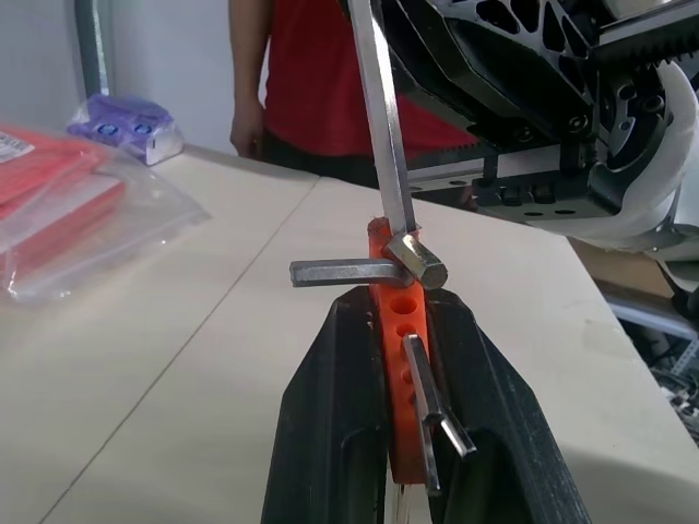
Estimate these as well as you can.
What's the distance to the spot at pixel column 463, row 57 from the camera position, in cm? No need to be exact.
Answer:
It's roughly 8 cm from the lens.
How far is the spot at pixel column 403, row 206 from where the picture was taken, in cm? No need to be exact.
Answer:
Somewhere near 8 cm.
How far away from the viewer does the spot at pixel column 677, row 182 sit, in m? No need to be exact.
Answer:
About 0.13 m from the camera.
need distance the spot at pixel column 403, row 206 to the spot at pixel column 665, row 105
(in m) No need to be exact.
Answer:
Approximately 0.09 m.
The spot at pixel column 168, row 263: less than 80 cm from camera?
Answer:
yes
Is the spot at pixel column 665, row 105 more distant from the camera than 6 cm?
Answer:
yes
